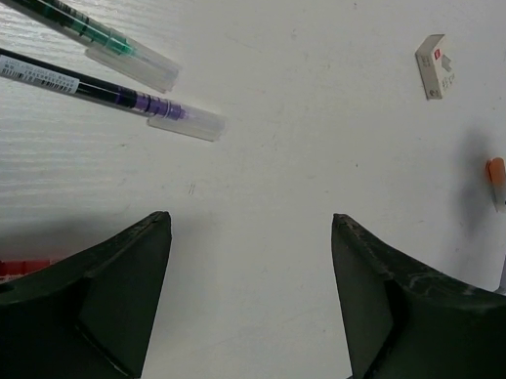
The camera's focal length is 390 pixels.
camera range to the red pen at pixel column 0, row 267	16.3 cm.
the red pen at pixel column 0, row 267 side relative to gripper (left/right)	Left.
